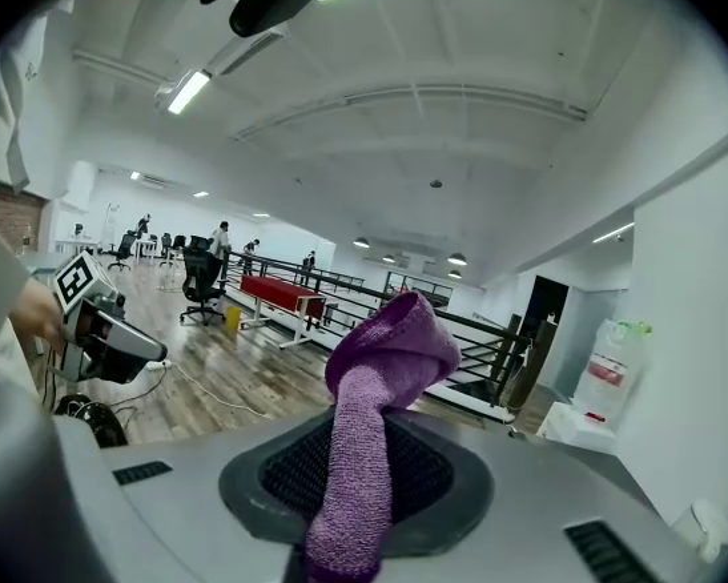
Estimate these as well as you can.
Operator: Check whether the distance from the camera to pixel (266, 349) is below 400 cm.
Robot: yep
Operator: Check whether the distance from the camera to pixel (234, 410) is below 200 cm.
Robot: yep
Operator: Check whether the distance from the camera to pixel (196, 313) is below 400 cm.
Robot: yep
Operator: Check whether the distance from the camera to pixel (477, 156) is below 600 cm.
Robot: yep
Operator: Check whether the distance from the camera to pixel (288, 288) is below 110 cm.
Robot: nope
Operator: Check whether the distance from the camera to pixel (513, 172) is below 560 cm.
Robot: yep
